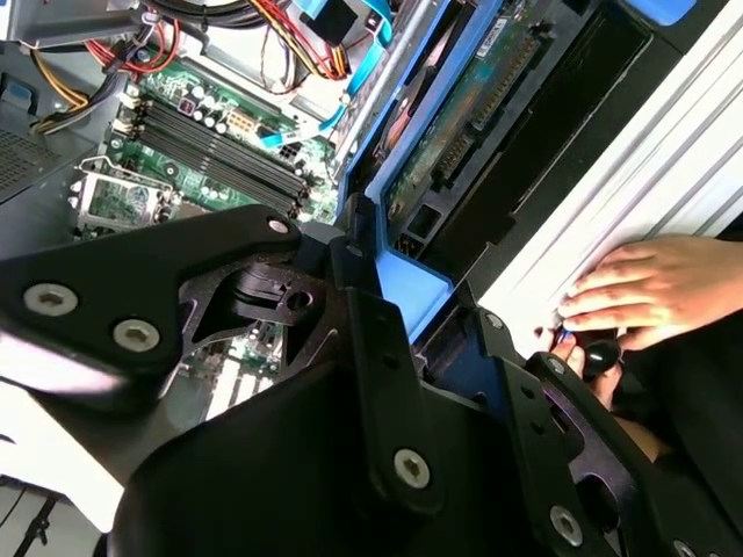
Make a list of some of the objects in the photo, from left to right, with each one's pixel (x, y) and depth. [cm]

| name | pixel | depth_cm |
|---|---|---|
| multicolored wire bundle | [53, 122] | 33.6 |
| multicolored wire bundle | [76, 99] | 31.0 |
| multicolored wire bundle | [100, 51] | 29.1 |
| black RAM slot | [174, 123] | 34.8 |
| black RAM slot | [180, 152] | 36.0 |
| green motherboard | [242, 120] | 34.4 |
| multicolored wire bundle | [276, 17] | 26.8 |

